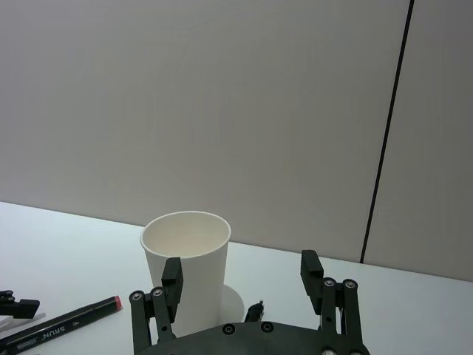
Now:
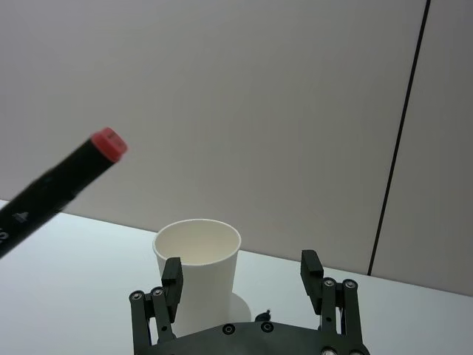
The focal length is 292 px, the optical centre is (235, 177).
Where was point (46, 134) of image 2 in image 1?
[23, 127]
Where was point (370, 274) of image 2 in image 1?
[363, 261]
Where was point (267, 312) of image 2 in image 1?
[260, 303]
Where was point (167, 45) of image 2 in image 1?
[149, 31]
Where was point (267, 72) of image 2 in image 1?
[254, 59]
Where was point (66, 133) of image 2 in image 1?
[45, 125]
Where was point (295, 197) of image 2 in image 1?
[285, 187]
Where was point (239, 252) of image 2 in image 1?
[229, 244]
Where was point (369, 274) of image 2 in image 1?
[361, 261]
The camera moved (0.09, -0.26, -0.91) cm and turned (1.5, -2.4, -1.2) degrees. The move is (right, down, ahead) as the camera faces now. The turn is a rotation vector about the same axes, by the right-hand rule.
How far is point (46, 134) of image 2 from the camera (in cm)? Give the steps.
In image 1: (23, 127)
Lens distortion: small
Without the rotation = (23, 127) rotated by (-1.5, 2.4, 1.2) degrees = (43, 132)
Disparity in x = 43 - 46 = -3 px, too small to triangulate
Depth by eye ~ 52.0 cm
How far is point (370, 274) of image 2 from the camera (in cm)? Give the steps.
In image 1: (363, 261)
Lens distortion: small
Without the rotation = (363, 261) rotated by (-1.5, 2.4, 1.2) degrees = (377, 274)
Disparity in x = 377 - 370 = 7 px, too small to triangulate
Depth by eye ~ 42.6 cm
